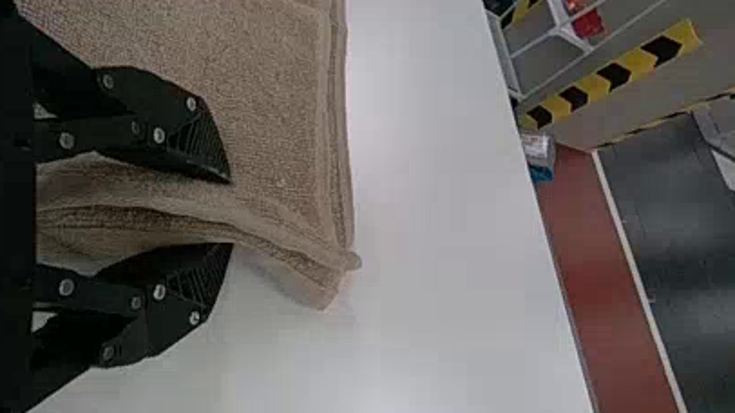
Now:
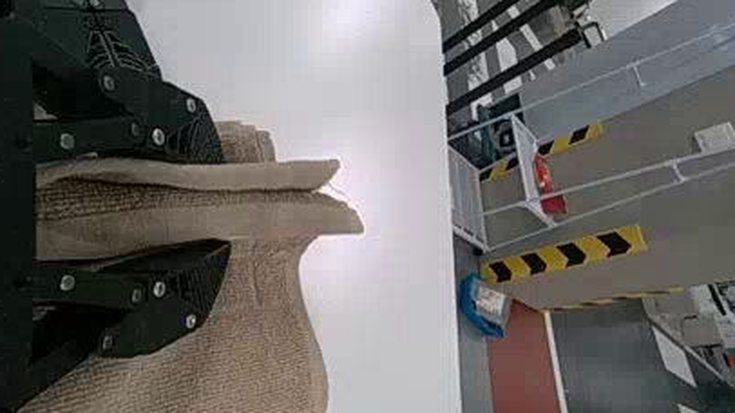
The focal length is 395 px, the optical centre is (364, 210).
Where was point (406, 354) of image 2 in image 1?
[459, 91]
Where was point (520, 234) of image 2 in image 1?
[555, 70]
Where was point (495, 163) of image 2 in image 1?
[515, 3]
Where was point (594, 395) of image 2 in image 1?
[654, 222]
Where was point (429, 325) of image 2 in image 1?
[477, 71]
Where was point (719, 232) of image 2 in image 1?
out of view
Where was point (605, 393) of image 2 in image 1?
[665, 219]
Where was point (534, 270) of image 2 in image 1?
[576, 105]
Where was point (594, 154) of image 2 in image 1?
out of view
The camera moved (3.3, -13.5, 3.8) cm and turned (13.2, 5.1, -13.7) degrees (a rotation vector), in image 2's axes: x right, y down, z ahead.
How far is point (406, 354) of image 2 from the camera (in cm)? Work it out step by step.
Match in image 1: (459, 91)
Lens distortion: small
With the camera's turn undone = (459, 91) rotated by (-13.2, -5.1, 13.7) degrees = (434, 206)
Shift in y = 206 - 354 = -148 px
Pixels from centre = 206 - 210 = -4 px
Depth = (focal length * move down - pixels from centre * move ahead) / shift = (395 * (-13.5) - (-4) * 3.8) / (-148) = (-5332.5 - (-15.2)) / (-148) = -5317.3 / (-148) = 35.9 cm
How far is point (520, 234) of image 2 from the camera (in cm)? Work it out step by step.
Match in image 1: (555, 70)
Lens distortion: small
With the camera's turn undone = (555, 70) rotated by (-13.2, -5.1, 13.7) degrees = (522, 209)
Shift in y = 209 - 234 = -25 px
Pixels from centre = 209 - 210 = -1 px
Depth = (focal length * move down - pixels from centre * move ahead) / shift = (395 * (-13.5) - (-1) * 3.8) / (-25) = (-5332.5 - (-3.8)) / (-25) = -5328.7 / (-25) = 213.1 cm
